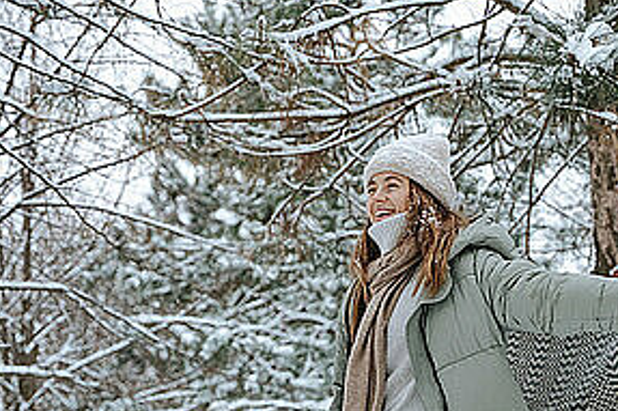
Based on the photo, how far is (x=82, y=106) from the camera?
7.15 meters

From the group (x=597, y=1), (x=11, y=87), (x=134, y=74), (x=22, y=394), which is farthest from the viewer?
(x=22, y=394)

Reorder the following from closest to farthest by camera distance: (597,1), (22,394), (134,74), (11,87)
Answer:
(597,1) → (134,74) → (11,87) → (22,394)

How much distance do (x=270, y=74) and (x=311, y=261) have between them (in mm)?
7647

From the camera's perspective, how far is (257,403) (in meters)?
13.5

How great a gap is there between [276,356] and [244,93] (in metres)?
7.37

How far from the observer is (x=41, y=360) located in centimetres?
1479

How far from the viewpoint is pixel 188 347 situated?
14135 mm

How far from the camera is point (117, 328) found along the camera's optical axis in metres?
10.5

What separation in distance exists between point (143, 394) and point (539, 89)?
10311 mm

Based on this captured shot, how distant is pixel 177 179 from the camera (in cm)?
1641

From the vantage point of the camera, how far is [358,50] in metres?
7.10

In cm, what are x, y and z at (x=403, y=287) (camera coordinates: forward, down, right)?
(326, 21, 24)

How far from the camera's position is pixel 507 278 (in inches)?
119

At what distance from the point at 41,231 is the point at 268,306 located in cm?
312

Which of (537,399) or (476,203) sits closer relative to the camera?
(537,399)

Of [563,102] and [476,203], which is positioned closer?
[563,102]

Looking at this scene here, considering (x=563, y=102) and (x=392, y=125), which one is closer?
(x=563, y=102)

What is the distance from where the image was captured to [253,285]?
15.6m

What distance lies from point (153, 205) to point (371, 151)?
9.07 m

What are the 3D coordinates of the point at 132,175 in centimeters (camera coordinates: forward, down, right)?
(1257, -28, -167)

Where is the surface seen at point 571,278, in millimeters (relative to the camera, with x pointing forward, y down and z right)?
(2809, 161, 579)

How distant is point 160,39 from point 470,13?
184 cm
